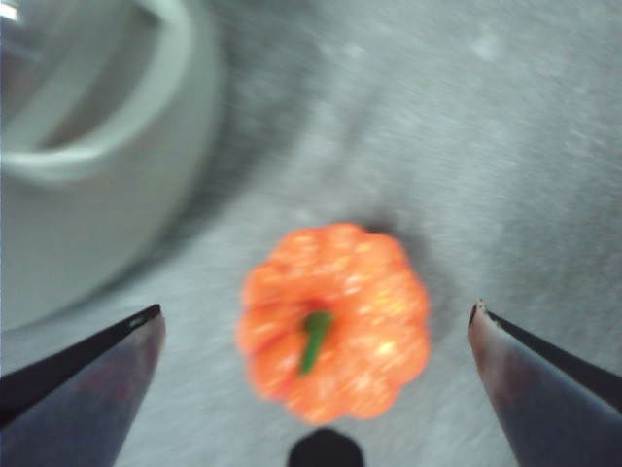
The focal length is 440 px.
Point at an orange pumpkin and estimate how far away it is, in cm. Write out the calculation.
Position in the image: (333, 338)
Edge pixels: (329, 226), (336, 417)
Size in the image = sqrt((336 - 329)^2 + (417 - 226)^2) = 191 px
Physical size: about 7.5 cm
Distance from the camera = focal length * physical size / size in the image = 440 * 7.5 / 191 = 17.3 cm
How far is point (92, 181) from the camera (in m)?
0.16
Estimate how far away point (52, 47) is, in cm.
12.8
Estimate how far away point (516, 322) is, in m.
0.21
